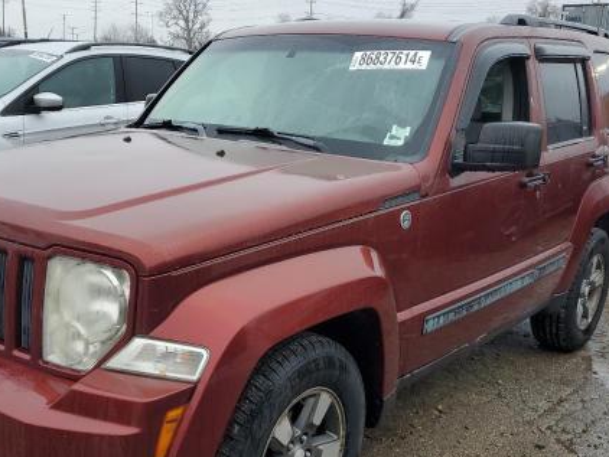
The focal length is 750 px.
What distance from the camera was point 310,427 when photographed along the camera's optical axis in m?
2.58

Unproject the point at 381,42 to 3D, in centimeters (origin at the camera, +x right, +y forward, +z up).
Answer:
(35, 350, 85)

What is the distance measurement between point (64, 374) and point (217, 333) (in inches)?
18.4

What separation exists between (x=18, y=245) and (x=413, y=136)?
5.51 feet

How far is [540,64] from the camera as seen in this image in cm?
399

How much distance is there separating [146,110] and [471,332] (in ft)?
6.67

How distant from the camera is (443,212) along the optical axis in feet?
10.3

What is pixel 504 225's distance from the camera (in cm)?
360

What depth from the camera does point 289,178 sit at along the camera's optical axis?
8.90ft

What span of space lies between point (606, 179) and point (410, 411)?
75.4 inches

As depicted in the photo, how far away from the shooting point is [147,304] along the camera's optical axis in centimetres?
203

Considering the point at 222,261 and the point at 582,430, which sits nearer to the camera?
the point at 222,261

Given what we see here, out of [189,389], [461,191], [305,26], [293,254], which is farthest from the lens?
[305,26]

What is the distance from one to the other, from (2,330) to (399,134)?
1764 mm

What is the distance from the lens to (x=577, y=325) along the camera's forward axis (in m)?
4.80

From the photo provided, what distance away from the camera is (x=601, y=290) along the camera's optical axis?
16.6 feet

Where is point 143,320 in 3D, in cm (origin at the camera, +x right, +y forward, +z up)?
(-44, 203, -25)

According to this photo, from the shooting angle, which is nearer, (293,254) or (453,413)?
(293,254)

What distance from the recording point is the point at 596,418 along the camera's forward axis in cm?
401

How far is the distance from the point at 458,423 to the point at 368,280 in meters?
1.54

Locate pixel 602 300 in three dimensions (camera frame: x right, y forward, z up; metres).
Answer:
(1.97, 5.10, -0.48)

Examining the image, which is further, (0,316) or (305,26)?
(305,26)

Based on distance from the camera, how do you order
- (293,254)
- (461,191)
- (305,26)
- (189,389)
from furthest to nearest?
(305,26)
(461,191)
(293,254)
(189,389)
